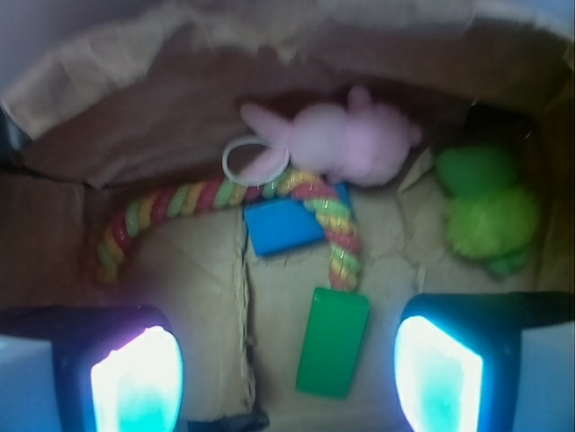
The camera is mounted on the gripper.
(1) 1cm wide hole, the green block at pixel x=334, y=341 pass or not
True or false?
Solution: False
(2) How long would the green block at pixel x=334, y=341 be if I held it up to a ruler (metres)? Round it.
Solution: A ruler laid along the green block at pixel x=334, y=341 would read about 0.06m.
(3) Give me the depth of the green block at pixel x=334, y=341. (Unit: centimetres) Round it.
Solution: The z-distance from the camera to the green block at pixel x=334, y=341 is 16cm.
